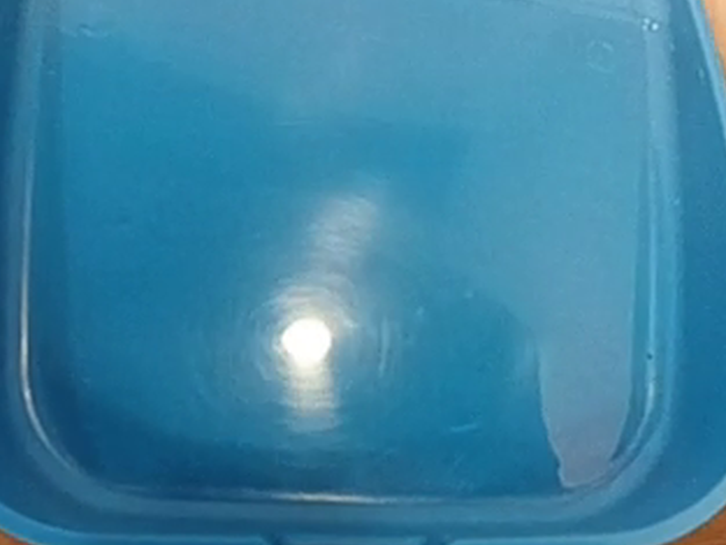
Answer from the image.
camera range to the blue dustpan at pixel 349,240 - 12.1 centimeters
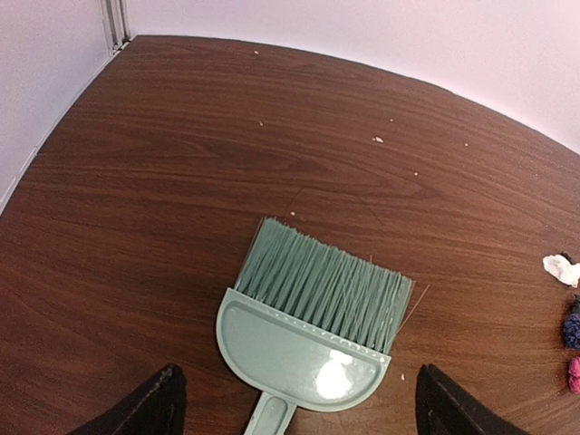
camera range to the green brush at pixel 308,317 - 19.7 centimeters
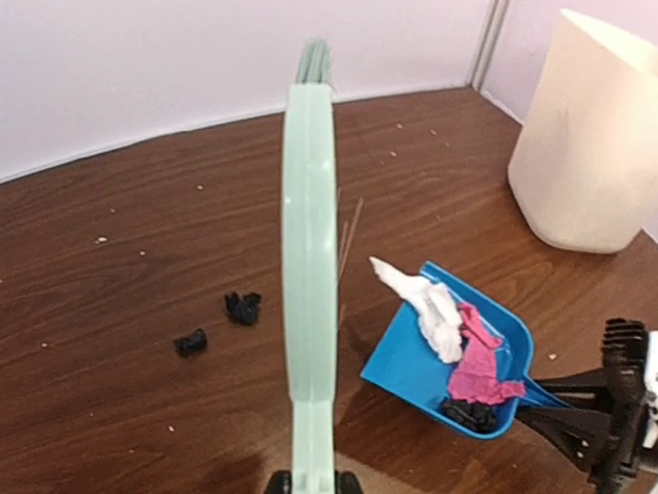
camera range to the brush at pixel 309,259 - 8.1 centimeters
